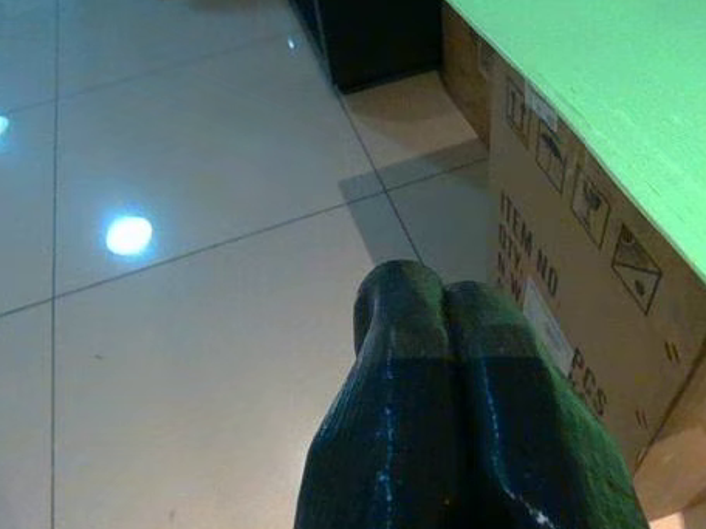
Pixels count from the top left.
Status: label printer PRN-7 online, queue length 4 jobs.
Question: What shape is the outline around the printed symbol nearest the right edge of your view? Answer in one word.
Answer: Triangle

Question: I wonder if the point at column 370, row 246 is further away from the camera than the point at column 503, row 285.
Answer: Yes.

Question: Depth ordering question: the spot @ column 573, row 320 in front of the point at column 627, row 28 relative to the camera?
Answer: No.

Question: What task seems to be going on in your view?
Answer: No clear task visible

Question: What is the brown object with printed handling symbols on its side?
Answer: A cardboard box

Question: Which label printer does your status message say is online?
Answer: The label printer that is online is PRN-7.

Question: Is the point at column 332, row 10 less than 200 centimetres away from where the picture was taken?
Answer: Yes.

